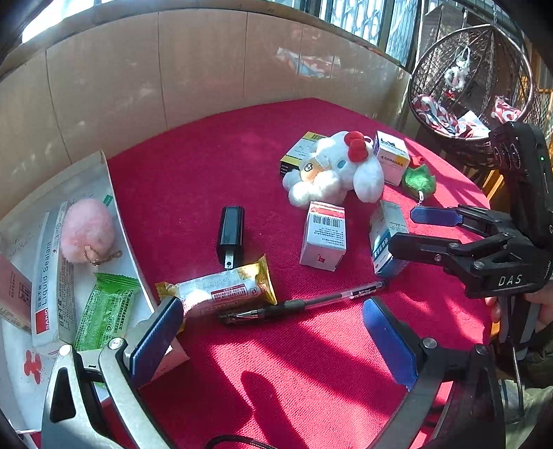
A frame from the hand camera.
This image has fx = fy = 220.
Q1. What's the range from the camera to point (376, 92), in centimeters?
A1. about 97.8 cm

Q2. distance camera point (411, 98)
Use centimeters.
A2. about 100.6 cm

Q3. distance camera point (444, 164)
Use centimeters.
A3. about 39.1 cm

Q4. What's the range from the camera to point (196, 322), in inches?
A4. about 5.4 in

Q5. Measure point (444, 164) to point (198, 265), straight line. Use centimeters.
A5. about 55.4 cm

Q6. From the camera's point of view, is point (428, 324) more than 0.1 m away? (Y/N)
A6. Y

